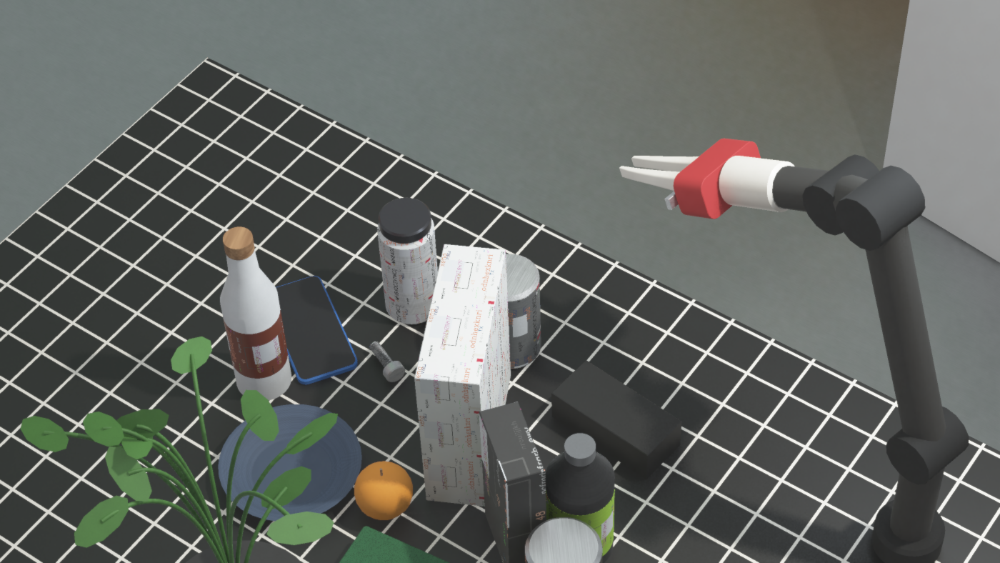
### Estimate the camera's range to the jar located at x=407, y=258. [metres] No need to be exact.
2.2 meters

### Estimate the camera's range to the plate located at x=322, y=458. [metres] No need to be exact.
2.2 meters

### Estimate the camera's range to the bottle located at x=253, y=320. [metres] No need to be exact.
2.2 meters

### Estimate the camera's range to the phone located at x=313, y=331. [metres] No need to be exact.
2.3 meters

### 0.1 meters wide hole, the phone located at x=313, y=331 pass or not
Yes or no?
yes

